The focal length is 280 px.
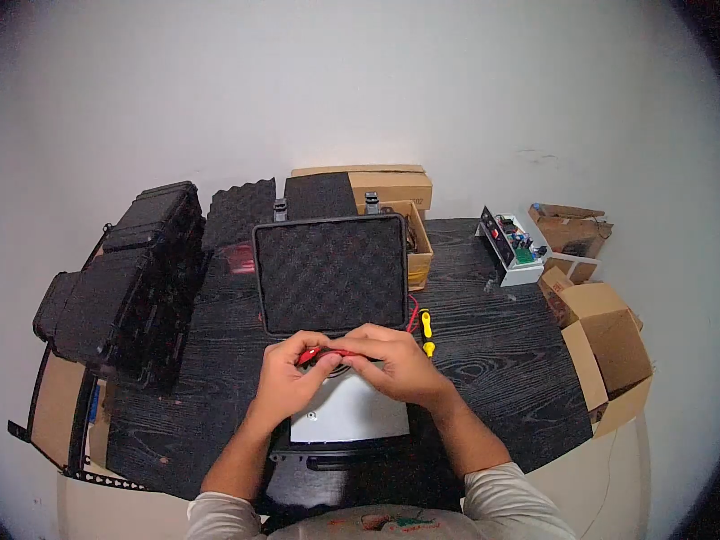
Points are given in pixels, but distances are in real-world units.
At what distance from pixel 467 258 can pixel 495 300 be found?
0.162m

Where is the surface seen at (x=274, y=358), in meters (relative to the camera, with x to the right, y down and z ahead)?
(-0.101, 0.107, 0.308)

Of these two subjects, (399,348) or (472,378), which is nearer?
(399,348)

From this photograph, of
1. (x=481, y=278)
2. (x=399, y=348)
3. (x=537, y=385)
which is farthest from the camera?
(x=481, y=278)

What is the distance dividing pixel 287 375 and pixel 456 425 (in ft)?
0.792

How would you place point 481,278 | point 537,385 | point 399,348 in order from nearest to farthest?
point 399,348 → point 537,385 → point 481,278

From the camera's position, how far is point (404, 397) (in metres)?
0.313

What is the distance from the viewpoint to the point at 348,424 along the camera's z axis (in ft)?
1.365

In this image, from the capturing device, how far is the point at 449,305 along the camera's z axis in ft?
2.159

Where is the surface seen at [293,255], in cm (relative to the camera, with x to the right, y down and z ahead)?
(-11.8, -2.6, 48.6)

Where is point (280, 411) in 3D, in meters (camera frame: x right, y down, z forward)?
(-0.097, 0.177, 0.302)

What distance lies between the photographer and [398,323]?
20.21 inches

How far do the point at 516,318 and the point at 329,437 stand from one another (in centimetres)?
53.3

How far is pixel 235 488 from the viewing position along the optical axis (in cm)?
27.7

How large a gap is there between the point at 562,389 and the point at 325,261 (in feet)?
2.125

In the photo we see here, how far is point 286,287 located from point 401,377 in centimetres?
27.8

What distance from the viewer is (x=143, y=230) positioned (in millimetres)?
484

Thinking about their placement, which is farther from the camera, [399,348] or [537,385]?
[537,385]

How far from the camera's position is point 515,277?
67.7cm

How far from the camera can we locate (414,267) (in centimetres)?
63.2

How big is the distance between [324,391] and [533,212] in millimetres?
1477

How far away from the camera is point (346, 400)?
43.6 centimetres
